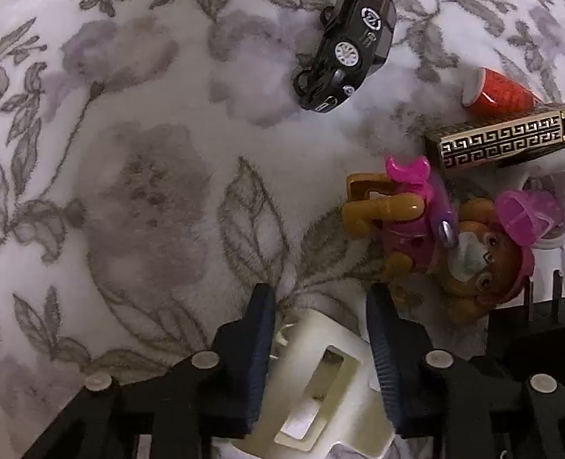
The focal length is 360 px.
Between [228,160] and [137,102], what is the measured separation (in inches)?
2.01

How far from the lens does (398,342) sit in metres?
0.087

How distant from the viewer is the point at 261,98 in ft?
0.467

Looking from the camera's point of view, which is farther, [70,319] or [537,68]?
[537,68]

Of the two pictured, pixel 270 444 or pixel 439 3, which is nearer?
pixel 270 444

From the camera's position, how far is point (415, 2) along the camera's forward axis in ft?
0.513

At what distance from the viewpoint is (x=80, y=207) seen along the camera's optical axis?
0.430 ft

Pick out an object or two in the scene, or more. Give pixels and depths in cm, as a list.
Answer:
- black toy car (353,44): 11.6 cm
- gold patterned bar (509,142): 12.1 cm
- red cup (497,93): 13.2 cm

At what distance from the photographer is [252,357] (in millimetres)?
84

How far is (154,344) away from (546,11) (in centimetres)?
31.7

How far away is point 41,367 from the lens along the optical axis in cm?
12.0

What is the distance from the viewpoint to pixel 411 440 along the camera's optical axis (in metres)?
0.126

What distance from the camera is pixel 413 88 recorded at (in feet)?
0.485

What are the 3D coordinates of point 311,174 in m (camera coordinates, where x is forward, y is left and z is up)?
(0.139, -0.012, 0.022)

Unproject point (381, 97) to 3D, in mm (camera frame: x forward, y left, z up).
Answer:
(146, -44, 59)

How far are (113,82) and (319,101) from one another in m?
0.096

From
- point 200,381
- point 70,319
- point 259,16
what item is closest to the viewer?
point 200,381

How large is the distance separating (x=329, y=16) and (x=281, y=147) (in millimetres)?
75
